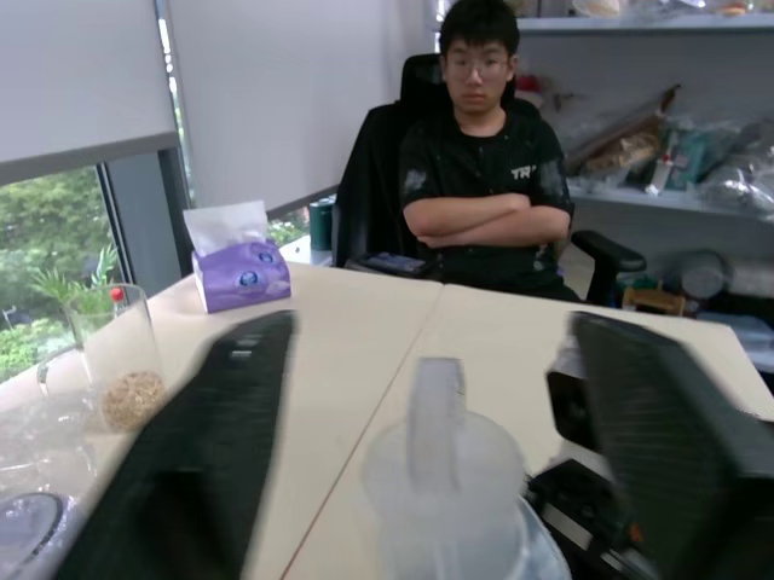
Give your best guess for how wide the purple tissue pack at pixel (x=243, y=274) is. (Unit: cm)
That'd be about 8.2 cm.
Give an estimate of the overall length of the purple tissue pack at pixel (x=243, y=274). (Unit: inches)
close to 4.8 in
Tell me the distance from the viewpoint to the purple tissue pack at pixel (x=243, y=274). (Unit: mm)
The purple tissue pack at pixel (x=243, y=274) sits about 632 mm away.
